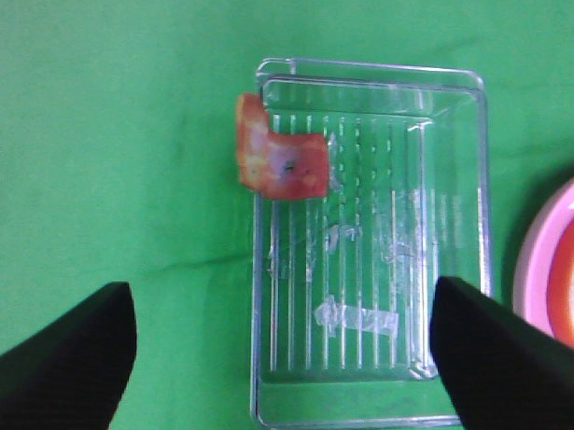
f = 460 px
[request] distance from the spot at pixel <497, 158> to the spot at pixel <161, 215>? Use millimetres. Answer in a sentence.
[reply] It's about 230 mm.
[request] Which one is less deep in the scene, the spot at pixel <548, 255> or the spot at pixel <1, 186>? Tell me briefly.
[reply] The spot at pixel <1, 186>.
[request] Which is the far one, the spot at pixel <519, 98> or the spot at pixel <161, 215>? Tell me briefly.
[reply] the spot at pixel <519, 98>
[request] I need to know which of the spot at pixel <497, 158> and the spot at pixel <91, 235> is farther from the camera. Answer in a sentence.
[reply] That's the spot at pixel <497, 158>.
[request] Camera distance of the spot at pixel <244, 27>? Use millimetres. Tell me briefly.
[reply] Maybe 293 mm.
